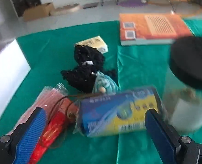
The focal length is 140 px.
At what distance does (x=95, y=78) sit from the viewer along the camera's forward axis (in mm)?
272

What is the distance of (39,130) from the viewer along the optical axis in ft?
0.316

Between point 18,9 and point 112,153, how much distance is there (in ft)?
11.824

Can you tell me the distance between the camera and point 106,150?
19.5 centimetres

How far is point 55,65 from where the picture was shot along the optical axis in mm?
363

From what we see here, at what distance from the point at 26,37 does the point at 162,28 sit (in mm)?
545

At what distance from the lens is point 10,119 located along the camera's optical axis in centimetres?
25.8

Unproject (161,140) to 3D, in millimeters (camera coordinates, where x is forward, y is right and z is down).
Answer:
(80, 39, 38)

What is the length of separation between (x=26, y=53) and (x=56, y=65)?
17.2 centimetres

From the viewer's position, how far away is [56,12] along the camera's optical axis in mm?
2322

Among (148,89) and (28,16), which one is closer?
(148,89)

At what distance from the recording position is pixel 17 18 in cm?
297.1

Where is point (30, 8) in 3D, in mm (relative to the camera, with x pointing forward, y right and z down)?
(2599, -1571, -1637)

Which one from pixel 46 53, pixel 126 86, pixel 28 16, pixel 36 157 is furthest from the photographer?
pixel 28 16

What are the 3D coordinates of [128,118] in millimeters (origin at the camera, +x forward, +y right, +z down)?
(182, 37, 48)

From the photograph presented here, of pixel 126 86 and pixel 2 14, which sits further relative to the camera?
pixel 2 14

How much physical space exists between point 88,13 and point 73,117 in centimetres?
219.1

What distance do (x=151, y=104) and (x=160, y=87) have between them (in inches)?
3.49

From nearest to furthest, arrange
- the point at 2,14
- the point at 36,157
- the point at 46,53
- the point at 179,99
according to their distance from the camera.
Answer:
1. the point at 179,99
2. the point at 36,157
3. the point at 46,53
4. the point at 2,14

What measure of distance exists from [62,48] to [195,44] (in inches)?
14.34

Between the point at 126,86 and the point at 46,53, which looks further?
the point at 46,53

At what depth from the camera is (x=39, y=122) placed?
98 mm

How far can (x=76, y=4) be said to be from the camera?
235.9 cm
